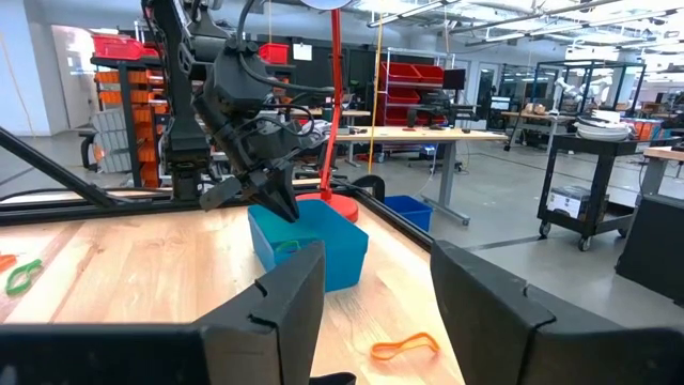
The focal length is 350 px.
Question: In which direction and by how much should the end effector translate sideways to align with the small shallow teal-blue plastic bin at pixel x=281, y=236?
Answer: 10.0 cm left

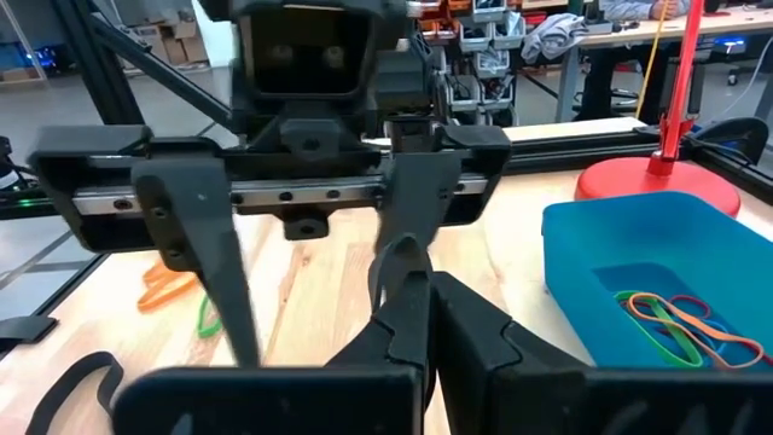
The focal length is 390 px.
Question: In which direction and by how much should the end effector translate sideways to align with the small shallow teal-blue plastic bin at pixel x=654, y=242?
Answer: 22.1 cm right

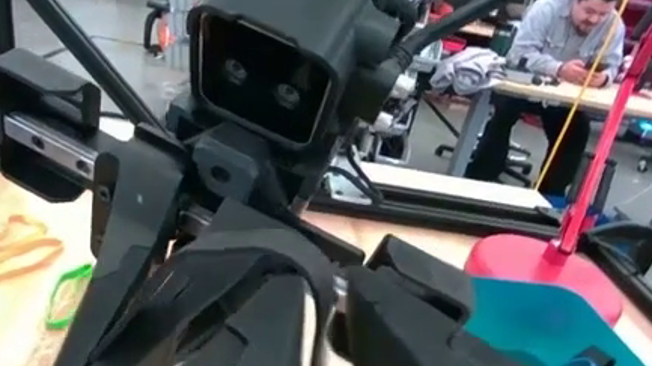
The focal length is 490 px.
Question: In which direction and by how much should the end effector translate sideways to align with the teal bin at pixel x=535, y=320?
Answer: 21.0 cm right

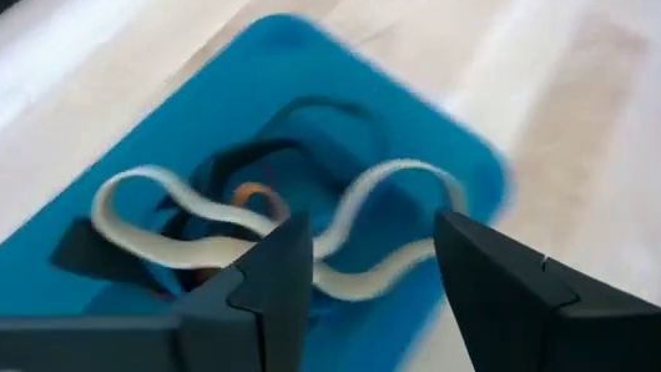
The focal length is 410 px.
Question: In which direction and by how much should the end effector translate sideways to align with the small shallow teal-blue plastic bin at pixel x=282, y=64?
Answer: 3.6 cm left

